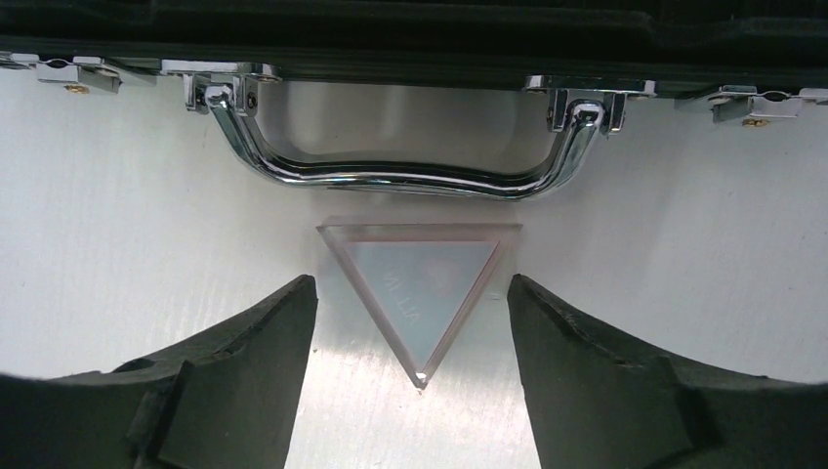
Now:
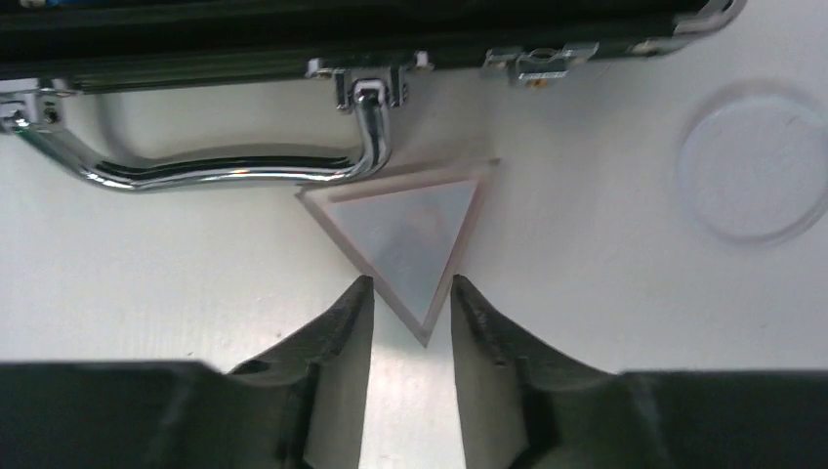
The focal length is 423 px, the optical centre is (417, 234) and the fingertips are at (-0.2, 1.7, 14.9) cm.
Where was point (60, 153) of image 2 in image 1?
[244, 137]
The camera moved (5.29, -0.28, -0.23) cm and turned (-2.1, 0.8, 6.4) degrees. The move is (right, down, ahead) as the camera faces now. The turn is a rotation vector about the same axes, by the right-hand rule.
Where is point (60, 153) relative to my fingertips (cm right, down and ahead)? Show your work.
Match in image 1: (244, 137)
Lens distortion: small
Corrected for the turn = (244, 137) rotated by (2.1, -0.8, -6.4) degrees = (225, 141)
Shift in x = 225 - 60 = 165 px
Pixels from centre = 225 - 417 = -192 px
Depth = (focal length * move right - pixels from centre * move ahead) / shift = (423 * 5.29 - (-192) * (-0.23)) / 165 = (2237.67 - 44.16) / 165 = 2193.51 / 165 = 13.3 cm
Right of the camera: about -11.4 cm
Down from the camera: about -2.6 cm
Offset = (right, down, depth) - fingertips = (-11.4, -2.6, 13.3) - (-0.2, 1.7, 14.9) = (-11.2, -4.3, -1.6) cm
Would closing now pinch that exact spot? no
